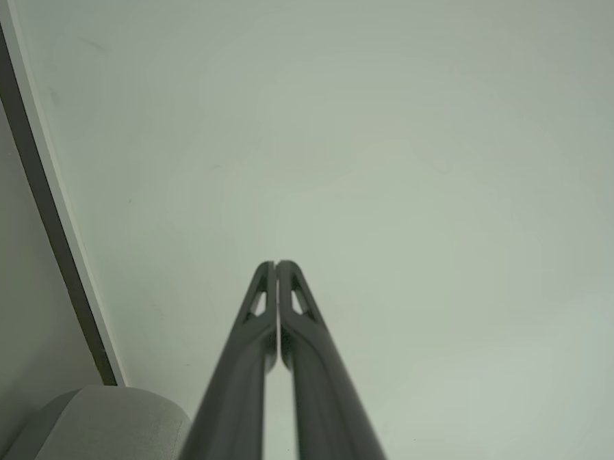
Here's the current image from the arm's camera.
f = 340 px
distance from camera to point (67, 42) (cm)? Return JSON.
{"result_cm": 51.3}

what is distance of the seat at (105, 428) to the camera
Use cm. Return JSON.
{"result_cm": 55.2}

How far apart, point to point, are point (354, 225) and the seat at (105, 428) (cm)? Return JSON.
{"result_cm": 61.9}

